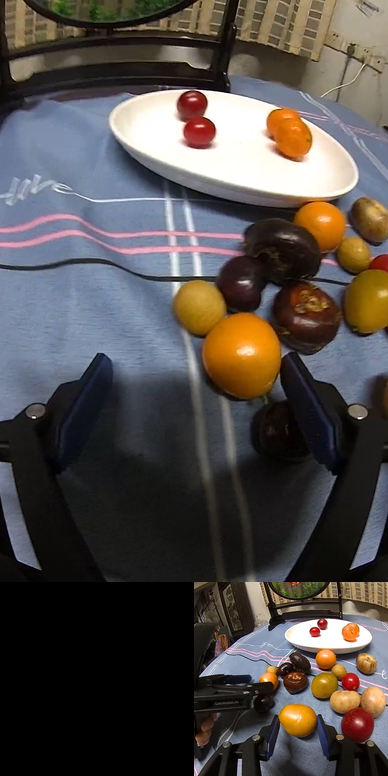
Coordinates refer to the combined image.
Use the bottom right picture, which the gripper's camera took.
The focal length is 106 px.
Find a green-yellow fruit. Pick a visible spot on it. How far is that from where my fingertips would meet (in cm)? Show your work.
Where the fingertips would meet: at (299, 719), depth ≈ 12.9 cm
Green-yellow fruit: at (324, 685), depth ≈ 14.1 cm
Ahead = object depth - fingertip depth = 14.1 - 12.9 = 1.2 cm
Right of the fingertips ≈ 3.3 cm
Down from the fingertips ≈ -4.4 cm
Straight-line distance = sqrt(ahead^2 + right^2 + down^2) = sqrt(1.2^2 + 3.3^2 + (-4.4)^2) = 5.6 cm
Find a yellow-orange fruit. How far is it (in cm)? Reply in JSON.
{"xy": [298, 722], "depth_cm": 9.9}
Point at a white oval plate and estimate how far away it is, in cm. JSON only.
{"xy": [327, 642], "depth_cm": 26.1}
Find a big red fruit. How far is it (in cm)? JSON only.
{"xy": [357, 724], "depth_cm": 9.5}
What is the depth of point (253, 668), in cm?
24.9
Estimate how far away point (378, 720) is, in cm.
11.7
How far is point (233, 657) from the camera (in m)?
0.324
